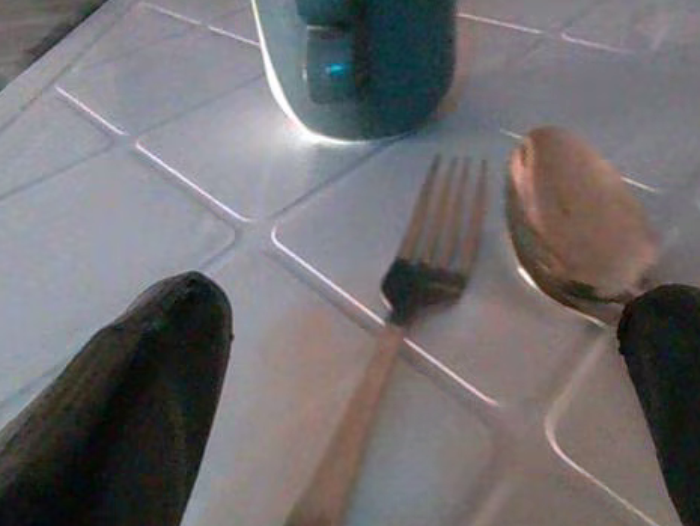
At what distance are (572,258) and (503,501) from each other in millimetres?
64

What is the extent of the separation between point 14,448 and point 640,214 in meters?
0.152

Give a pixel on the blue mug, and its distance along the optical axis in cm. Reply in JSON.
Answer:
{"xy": [351, 17], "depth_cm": 18.4}

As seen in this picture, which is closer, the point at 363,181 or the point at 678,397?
the point at 678,397

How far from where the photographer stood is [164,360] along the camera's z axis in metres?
0.076

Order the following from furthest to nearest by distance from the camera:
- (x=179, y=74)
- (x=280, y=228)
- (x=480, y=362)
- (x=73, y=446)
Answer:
1. (x=179, y=74)
2. (x=280, y=228)
3. (x=480, y=362)
4. (x=73, y=446)

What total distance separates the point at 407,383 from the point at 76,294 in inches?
4.06

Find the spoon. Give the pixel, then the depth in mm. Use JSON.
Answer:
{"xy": [580, 234], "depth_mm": 154}

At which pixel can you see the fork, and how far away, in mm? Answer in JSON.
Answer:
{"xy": [372, 370], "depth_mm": 142}

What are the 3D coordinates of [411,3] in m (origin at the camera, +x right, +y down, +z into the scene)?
(0.020, -0.084, 0.199)

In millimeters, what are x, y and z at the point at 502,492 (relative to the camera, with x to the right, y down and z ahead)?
(29, 44, 115)

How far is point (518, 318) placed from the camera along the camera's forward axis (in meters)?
0.151

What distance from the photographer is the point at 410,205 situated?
19.7 centimetres

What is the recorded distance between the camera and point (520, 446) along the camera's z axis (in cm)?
12.2

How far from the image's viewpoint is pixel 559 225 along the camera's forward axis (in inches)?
6.09

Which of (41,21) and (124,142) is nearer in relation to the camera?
(124,142)

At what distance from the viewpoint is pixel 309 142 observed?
243mm

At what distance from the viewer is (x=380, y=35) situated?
19.9 cm

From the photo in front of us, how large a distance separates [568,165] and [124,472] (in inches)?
5.53

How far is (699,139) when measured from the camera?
8.42 inches
